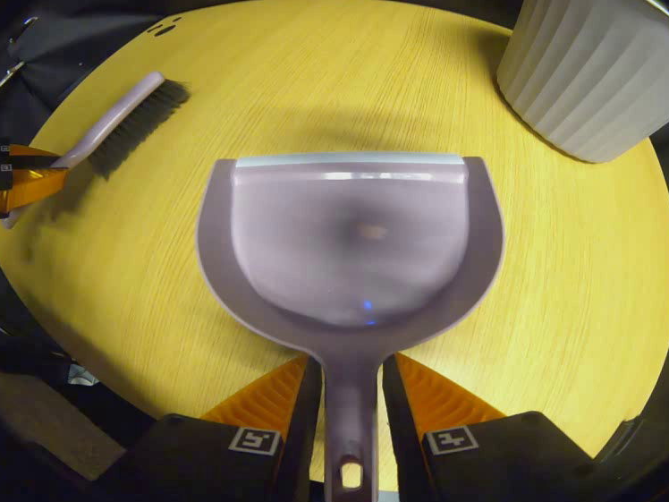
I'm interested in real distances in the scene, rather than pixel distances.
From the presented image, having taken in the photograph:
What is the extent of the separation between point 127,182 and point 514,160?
0.365 metres

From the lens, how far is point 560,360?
15.0 cm

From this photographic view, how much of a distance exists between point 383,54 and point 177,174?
10.35 inches

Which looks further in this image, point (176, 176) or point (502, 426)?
point (176, 176)

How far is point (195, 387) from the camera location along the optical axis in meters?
0.172

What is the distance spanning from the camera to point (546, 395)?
0.471 feet

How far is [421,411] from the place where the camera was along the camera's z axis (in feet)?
0.290

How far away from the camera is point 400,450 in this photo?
0.228ft

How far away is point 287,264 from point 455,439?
0.146m

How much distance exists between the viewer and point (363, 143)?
209 mm

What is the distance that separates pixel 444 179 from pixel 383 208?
0.050 metres

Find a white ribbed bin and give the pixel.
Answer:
[601, 59]

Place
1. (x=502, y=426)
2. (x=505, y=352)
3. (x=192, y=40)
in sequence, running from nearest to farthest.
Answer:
(x=502, y=426) < (x=505, y=352) < (x=192, y=40)

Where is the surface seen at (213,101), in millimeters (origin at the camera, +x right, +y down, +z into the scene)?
(-133, -178, 247)

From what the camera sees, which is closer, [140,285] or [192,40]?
[140,285]

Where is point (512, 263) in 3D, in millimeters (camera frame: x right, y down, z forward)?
(126, 12, 176)

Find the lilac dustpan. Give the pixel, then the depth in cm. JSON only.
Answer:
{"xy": [350, 238], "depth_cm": 18.0}

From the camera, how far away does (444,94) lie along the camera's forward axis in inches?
8.73

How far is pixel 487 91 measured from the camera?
22.2 centimetres
